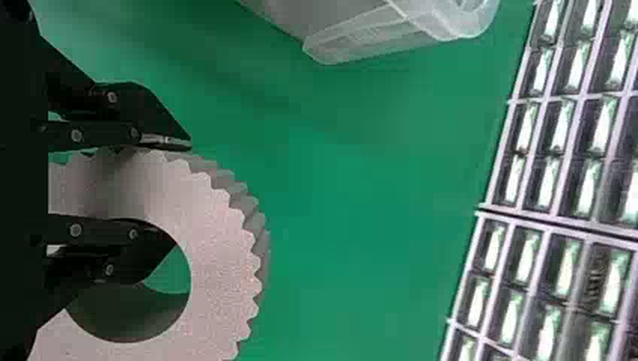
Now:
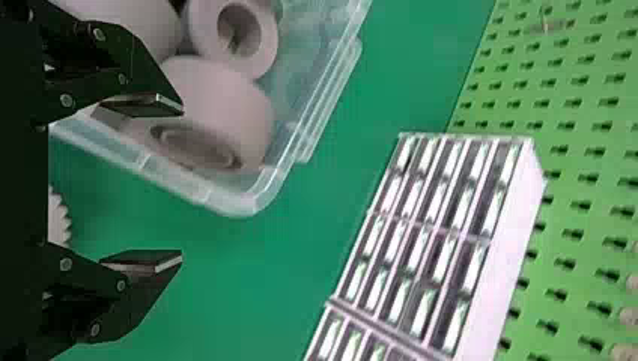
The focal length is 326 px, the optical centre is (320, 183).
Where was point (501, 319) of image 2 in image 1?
out of view
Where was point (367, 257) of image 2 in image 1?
[524, 153]
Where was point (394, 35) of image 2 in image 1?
out of view
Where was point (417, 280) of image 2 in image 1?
[611, 160]
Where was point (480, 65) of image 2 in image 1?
out of view
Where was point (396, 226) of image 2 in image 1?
[560, 107]
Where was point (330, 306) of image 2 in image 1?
[482, 215]
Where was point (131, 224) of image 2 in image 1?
[285, 120]
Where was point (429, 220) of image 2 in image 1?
[613, 86]
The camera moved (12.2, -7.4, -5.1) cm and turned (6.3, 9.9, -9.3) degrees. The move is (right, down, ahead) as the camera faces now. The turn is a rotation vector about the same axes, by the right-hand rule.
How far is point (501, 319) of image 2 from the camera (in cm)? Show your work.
In image 1: out of view, so can't triangulate
Depth ≈ 49.3 cm
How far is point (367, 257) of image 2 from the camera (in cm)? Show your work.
In image 1: (524, 153)
Lens distortion: small
Without the rotation = (524, 153) rotated by (-6.3, -9.9, 9.3) degrees = (452, 216)
Disparity in x = 452 - 367 = 85 px
Pixels from centre = 452 - 320 = 132 px
Depth = (focal length × move right - pixels from centre × move ahead) / disparity = (326 × 12.2 - 132 × (-5.1)) / 85 = (3977.2 - (-673.2)) / 85 = 4650.4 / 85 = 54.7 cm
